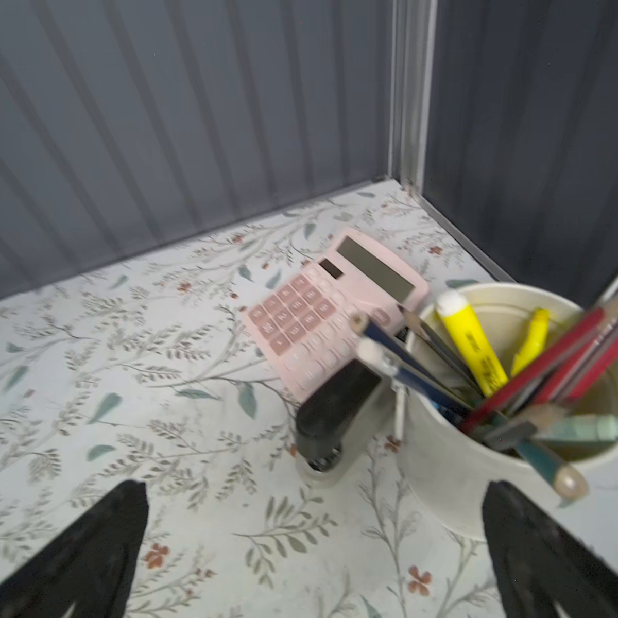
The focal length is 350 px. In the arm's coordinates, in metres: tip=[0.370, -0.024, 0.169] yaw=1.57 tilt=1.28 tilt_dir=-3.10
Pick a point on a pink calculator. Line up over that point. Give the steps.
Pink calculator: at (337, 311)
Spot straight below the gripper: (348, 601)
Offset right in the picture ≈ 0.006 m, ignoring height (the point only appears left of the landing spot because of the viewpoint)
Offset up in the picture ≈ 0.190 m
Picture right, in the arm's axes = (cos(yaw), sin(yaw)) = (cos(1.57), sin(1.57)) = (0.001, 1.000)
Picture up, in the arm's axes = (-sin(yaw), cos(yaw)) = (-1.000, 0.001)
Move = offset right × picture right + offset up × picture up = 0.006 × (0.001, 1.000) + 0.190 × (-1.000, 0.001) = (-0.190, 0.006) m
Goal = tip + move = (0.370, -0.024) + (-0.190, 0.006) = (0.180, -0.018) m
Length of the move = √((-0.190)² + 0.006²) = 0.190 m
Already lined up (within 0.02 m)? 0.190 ≥ 0.02, so no
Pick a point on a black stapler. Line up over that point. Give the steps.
Black stapler: at (337, 411)
Spot straight below the gripper: (348, 601)
Offset right in the picture ≈ 0.002 m
Offset up in the picture ≈ 0.079 m
Picture right, in the arm's axes = (cos(yaw), sin(yaw)) = (cos(1.57), sin(1.57)) = (0.001, 1.000)
Picture up, in the arm's axes = (-sin(yaw), cos(yaw)) = (-1.000, 0.001)
Move = offset right × picture right + offset up × picture up = 0.002 × (0.001, 1.000) + 0.079 × (-1.000, 0.001) = (-0.079, 0.002) m
Goal = tip + move = (0.370, -0.024) + (-0.079, 0.002) = (0.291, -0.022) m
Length of the move = √((-0.079)² + 0.002²) = 0.079 m
Already lined up (within 0.02 m)? 0.079 ≥ 0.02, so no
